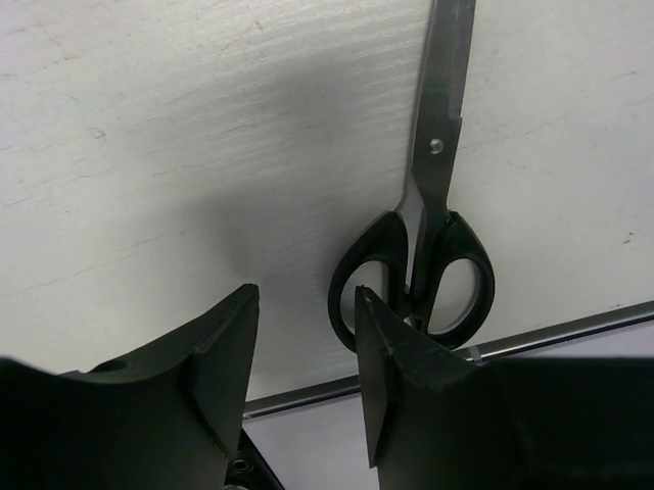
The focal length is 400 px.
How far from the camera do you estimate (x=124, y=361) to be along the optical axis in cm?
7.8

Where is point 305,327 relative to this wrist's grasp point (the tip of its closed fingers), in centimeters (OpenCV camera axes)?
(-0.1, 1.6, 1.7)

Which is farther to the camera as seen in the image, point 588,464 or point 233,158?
point 233,158

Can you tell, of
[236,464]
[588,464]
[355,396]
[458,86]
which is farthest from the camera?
[236,464]

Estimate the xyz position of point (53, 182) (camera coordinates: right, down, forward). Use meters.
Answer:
(-0.086, -0.022, 0.128)

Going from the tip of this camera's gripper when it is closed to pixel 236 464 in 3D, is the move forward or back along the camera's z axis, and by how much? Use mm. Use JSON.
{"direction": "forward", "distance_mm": 60}

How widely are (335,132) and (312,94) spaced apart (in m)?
0.013

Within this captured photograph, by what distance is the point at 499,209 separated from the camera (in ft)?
0.467

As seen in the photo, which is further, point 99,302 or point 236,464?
point 236,464

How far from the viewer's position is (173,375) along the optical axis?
72 mm

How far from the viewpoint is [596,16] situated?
0.112m

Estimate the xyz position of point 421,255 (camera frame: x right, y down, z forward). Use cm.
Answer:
(3.7, 0.2, 14.4)

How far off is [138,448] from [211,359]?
34mm

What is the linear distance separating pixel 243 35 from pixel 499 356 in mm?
163

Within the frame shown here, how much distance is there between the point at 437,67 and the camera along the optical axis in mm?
114

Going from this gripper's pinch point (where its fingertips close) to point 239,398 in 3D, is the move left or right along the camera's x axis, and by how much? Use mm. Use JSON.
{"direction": "left", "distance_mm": 20}

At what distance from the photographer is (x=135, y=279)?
0.491 feet

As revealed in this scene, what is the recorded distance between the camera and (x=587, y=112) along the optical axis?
0.412 feet

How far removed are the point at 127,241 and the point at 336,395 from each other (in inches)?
4.45

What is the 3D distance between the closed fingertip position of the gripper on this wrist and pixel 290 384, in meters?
0.058

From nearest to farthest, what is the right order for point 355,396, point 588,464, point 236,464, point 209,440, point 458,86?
point 588,464 → point 209,440 → point 458,86 → point 355,396 → point 236,464

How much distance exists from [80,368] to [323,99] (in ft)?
0.498

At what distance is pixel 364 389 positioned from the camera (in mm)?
131

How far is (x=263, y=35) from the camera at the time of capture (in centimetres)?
11.0

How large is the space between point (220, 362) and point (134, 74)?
0.277 feet

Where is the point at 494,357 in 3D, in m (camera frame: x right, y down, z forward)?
(0.078, 0.049, 0.179)

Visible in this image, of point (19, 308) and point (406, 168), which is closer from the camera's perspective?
point (406, 168)
